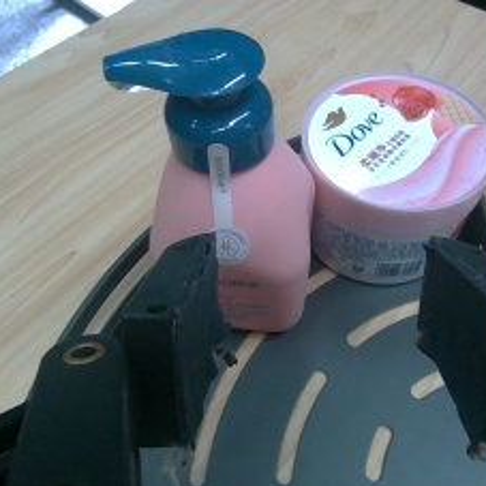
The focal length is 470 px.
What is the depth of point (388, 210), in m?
0.208
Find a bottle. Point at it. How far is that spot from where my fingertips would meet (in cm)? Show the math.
Where the fingertips would meet: at (320, 265), depth ≈ 11.2 cm
Bottle: at (236, 189), depth ≈ 16.7 cm
Forward = object depth − fingertip depth = 16.7 − 11.2 = 5.5 cm
Right of the fingertips ≈ -2.5 cm
Down from the fingertips ≈ -2.6 cm
Total distance = √(forward² + right² + down²) = √(5.5² + (-2.5)² + (-2.6)²) = 6.6 cm
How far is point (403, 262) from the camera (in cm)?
24.1
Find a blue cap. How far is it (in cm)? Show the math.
Position in the image: (200, 65)
Edge pixels: (179, 36), (200, 169)
Size in pixels = √((200 − 179)² + (169 − 36)²) = 135 px
Physical size ≈ 4.2 cm
Depth = focal length × physical size ÷ size in pixels = 470 × 4.2 ÷ 135 = 14.6 cm
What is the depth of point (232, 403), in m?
0.232
